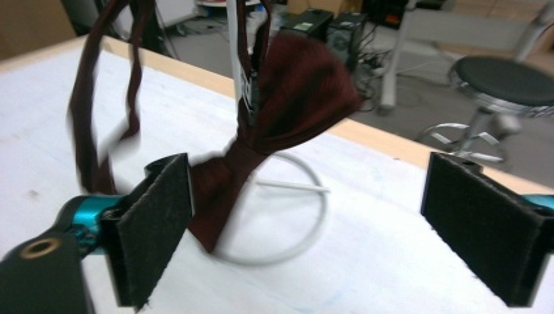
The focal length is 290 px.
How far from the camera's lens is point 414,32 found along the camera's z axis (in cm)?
161.4

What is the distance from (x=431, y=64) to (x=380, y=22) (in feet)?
2.594

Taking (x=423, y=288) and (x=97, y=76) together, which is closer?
(x=423, y=288)

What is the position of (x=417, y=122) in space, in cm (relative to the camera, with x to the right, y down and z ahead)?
(78.6, -19.1, 157.9)

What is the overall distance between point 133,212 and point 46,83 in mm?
518

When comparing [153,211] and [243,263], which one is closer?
[153,211]

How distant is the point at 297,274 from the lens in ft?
0.748

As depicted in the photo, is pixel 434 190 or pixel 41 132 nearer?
pixel 434 190

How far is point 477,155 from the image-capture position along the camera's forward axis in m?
1.301

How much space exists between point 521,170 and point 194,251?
65.89 inches

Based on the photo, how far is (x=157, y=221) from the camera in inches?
2.97

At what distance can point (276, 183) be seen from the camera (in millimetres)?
293

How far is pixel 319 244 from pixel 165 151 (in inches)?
8.03

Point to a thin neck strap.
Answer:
[88, 124]

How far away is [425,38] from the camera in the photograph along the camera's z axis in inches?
64.34

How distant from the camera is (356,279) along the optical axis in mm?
226

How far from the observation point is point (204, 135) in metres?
0.353

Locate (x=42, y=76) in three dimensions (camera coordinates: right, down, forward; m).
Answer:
(-0.384, -0.131, 0.462)
